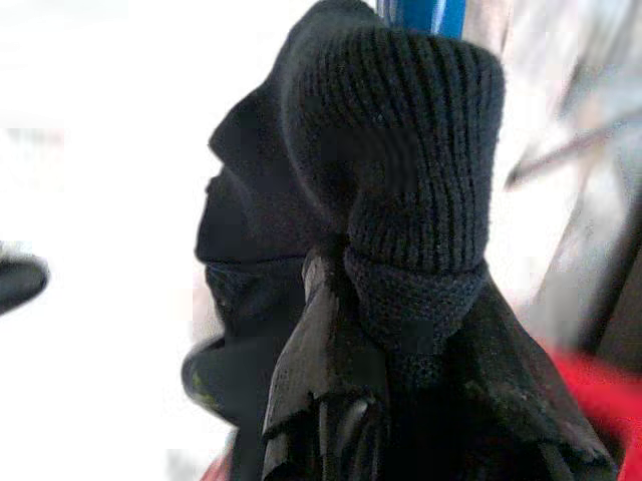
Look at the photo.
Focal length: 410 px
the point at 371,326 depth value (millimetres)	61
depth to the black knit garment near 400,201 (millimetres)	57
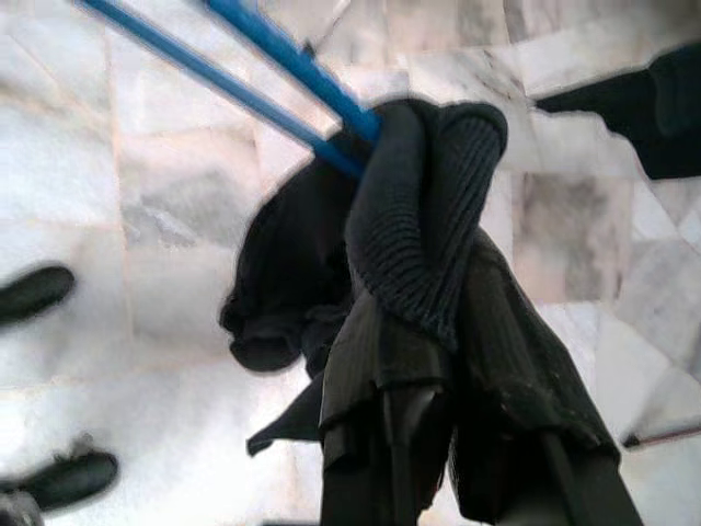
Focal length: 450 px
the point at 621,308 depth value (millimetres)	974
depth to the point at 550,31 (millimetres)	1112
